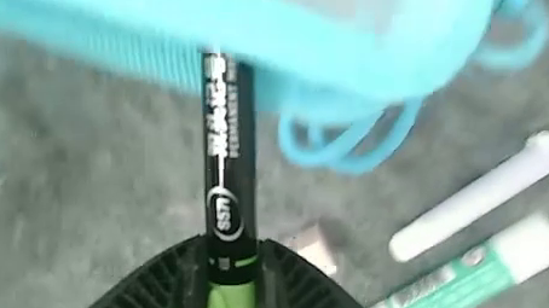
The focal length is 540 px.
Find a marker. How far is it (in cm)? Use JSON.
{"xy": [220, 146], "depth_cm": 12.2}
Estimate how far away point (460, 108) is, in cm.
19.9
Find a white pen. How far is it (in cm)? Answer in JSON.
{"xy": [525, 170], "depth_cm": 20.0}
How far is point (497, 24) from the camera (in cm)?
18.7
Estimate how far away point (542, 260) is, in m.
0.209
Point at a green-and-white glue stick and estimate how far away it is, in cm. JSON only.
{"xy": [471, 271], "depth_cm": 21.4}
